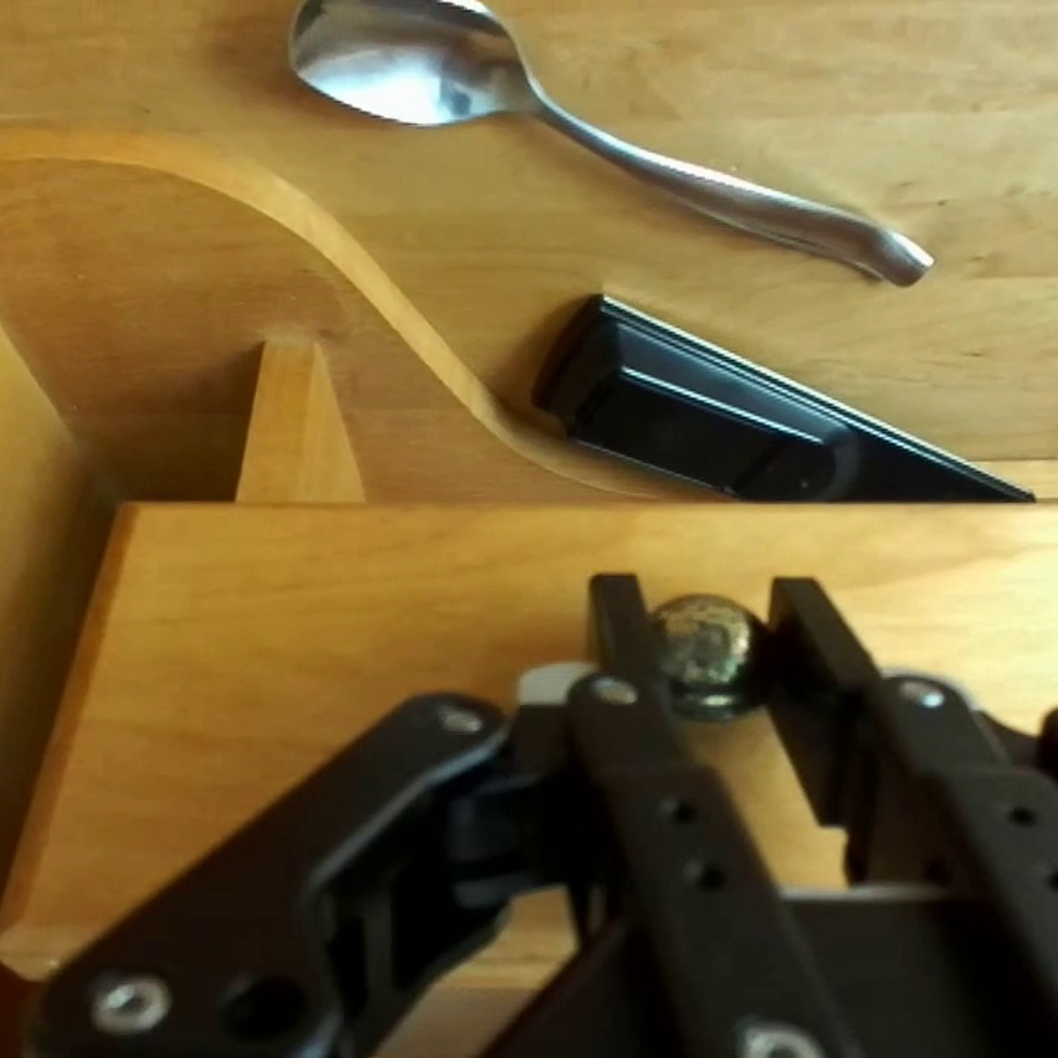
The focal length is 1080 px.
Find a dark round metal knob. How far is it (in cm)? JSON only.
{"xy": [709, 629], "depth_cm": 16.6}
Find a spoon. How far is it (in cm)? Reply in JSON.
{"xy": [415, 60], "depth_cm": 27.3}
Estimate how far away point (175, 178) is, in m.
0.302
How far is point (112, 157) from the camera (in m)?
0.299
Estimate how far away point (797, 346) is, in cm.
38.0
